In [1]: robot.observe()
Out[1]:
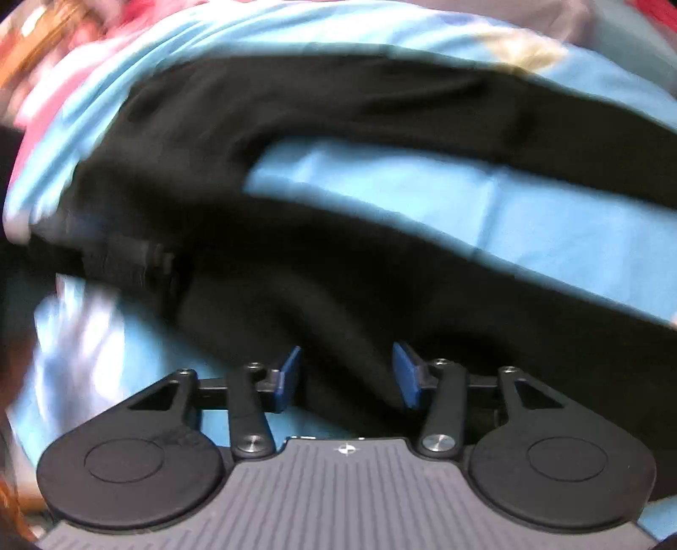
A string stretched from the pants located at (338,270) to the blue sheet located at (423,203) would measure 96 mm.
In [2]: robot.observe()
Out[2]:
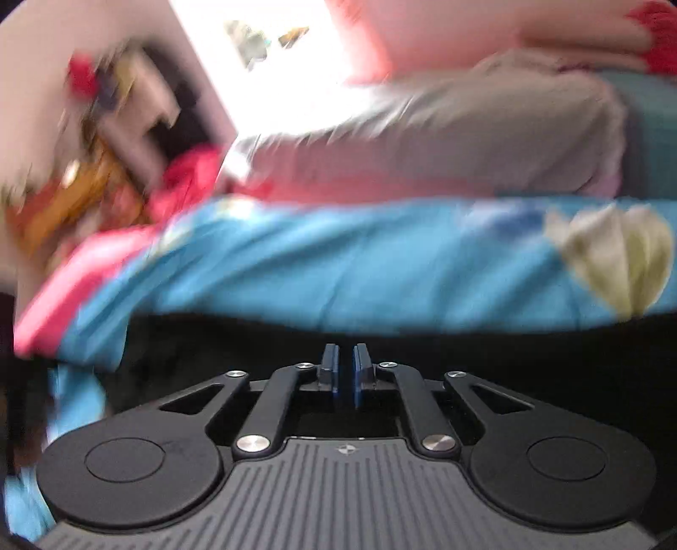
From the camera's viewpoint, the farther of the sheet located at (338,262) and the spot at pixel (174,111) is the spot at pixel (174,111).
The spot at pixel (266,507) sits 40 mm from the camera.
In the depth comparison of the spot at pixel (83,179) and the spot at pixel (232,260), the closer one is the spot at pixel (232,260).
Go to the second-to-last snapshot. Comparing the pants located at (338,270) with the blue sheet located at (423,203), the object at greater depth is the blue sheet.
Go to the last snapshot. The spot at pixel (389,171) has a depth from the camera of 672 mm.
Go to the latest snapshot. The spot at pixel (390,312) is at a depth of 202 mm.
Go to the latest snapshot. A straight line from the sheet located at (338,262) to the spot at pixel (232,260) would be 133 mm long.
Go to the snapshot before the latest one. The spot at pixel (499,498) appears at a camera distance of 39 mm.
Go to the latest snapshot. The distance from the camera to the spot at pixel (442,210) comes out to 258 mm.
